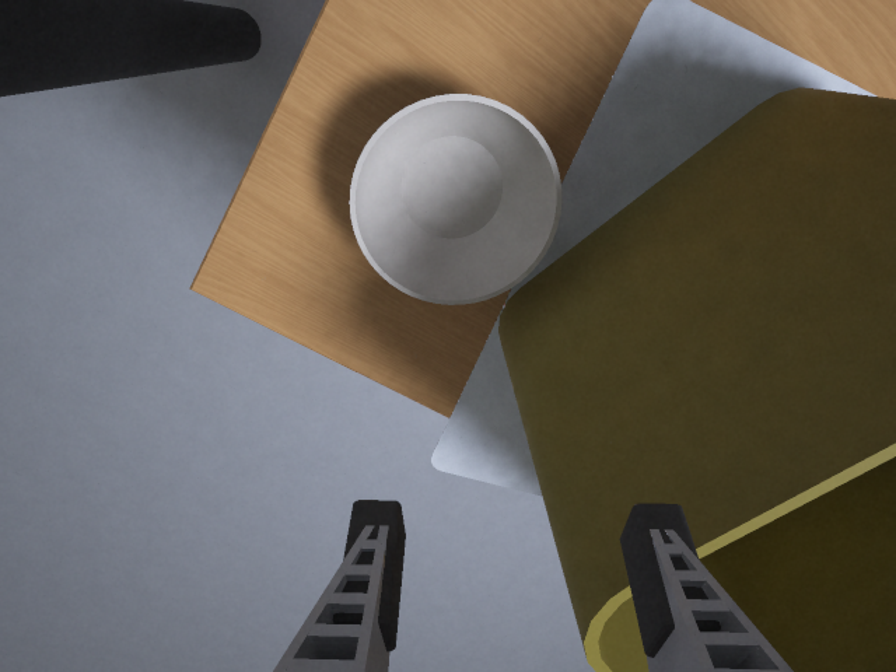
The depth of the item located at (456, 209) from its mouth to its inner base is 5.0 cm.
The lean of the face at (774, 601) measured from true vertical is 0 deg.
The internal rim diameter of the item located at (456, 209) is 12.7 cm.
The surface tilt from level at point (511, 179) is 47 deg.
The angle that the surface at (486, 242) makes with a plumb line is 42 deg.
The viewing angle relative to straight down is 29 deg.
